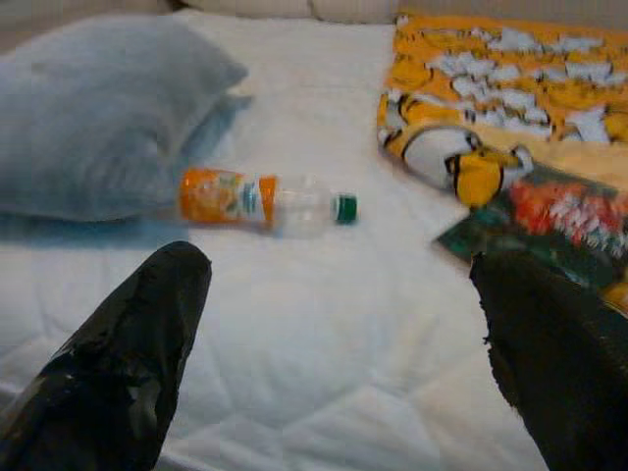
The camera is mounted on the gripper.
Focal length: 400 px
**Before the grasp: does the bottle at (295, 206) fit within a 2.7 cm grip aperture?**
no

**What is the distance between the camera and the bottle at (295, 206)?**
40.4 cm

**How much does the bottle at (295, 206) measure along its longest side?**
17.6 cm

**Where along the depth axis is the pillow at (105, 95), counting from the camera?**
36.6 cm

